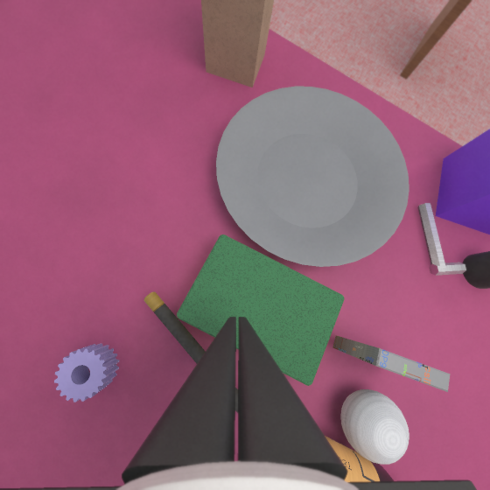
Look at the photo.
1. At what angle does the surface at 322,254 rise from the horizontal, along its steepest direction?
Around 29 degrees
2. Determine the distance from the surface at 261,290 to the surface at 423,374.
Around 103 millimeters
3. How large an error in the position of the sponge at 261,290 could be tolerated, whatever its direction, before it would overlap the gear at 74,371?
Around 52 millimeters
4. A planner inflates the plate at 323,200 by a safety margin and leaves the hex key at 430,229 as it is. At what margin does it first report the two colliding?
Around 28 millimeters
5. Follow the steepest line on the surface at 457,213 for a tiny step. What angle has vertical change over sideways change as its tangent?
Around 90 degrees
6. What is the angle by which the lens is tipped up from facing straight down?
Around 14 degrees
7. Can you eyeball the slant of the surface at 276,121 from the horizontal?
Around 28 degrees
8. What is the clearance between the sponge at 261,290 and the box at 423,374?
Around 15 millimeters
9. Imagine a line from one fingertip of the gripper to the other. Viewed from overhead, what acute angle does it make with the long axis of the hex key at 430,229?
Around 86 degrees
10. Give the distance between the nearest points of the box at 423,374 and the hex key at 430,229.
Around 79 millimeters
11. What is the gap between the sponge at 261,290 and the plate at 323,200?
Around 5 millimeters
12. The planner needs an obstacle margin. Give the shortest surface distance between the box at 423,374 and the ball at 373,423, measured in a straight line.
Around 17 millimeters
